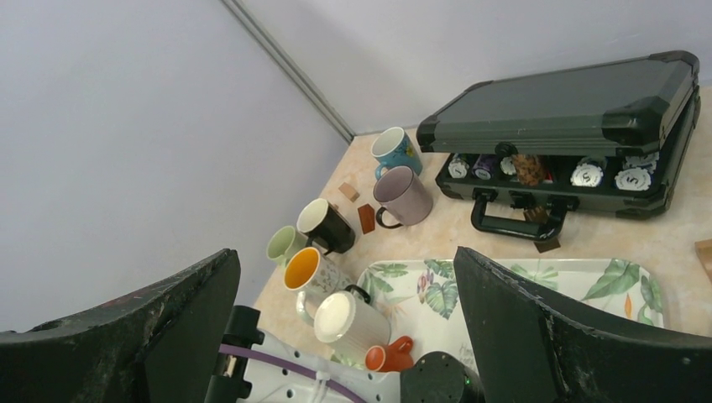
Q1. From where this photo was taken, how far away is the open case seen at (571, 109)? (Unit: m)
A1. 0.450 meters.

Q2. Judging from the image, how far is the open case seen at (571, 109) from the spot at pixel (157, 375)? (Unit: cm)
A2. 50.8 centimeters.

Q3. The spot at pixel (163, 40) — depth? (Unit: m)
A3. 0.780 meters.

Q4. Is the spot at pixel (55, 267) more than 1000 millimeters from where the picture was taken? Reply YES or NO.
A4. NO.

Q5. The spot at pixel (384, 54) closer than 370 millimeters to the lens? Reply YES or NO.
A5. NO.

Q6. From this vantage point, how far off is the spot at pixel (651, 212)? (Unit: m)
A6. 0.436 meters.

